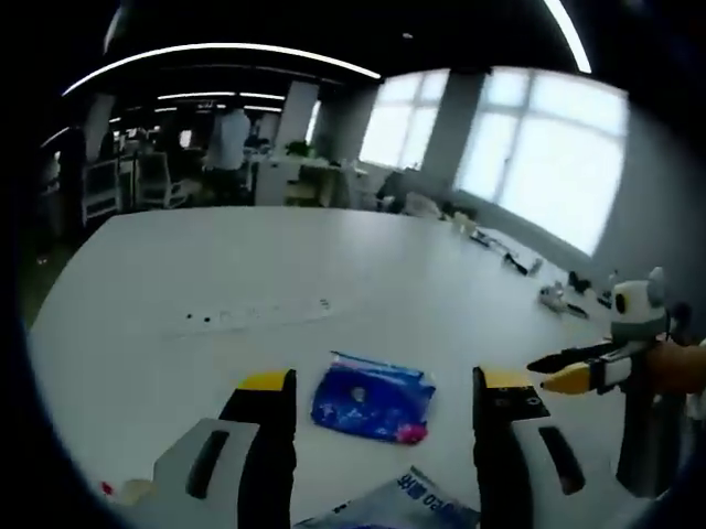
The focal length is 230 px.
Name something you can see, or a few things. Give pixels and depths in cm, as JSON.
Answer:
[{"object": "white table", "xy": [276, 254], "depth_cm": 49.5}, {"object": "thin strip", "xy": [254, 317], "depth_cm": 31.2}, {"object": "blue snack packet", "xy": [372, 399], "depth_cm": 23.6}]

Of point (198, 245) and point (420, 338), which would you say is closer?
point (420, 338)

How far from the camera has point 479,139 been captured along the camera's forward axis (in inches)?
85.10

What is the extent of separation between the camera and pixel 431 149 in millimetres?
2700

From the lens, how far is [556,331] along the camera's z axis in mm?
492

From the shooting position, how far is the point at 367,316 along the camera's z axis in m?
0.388

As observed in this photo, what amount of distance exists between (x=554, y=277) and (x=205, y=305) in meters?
1.410

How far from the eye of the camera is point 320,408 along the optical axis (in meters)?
0.213

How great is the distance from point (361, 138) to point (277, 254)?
13.819 ft

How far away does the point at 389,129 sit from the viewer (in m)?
3.314

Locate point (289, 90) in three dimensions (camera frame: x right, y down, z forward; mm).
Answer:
(-1849, -3903, 3675)

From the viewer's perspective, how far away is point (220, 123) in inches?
60.65

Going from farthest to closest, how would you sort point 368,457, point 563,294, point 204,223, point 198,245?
point 563,294, point 204,223, point 198,245, point 368,457

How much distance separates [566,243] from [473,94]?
203.9 cm

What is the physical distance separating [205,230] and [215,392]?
0.482m

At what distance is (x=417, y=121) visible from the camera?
2.848 meters

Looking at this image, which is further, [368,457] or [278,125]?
[278,125]

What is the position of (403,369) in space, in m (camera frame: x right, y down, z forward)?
(0.037, 0.132, 0.296)
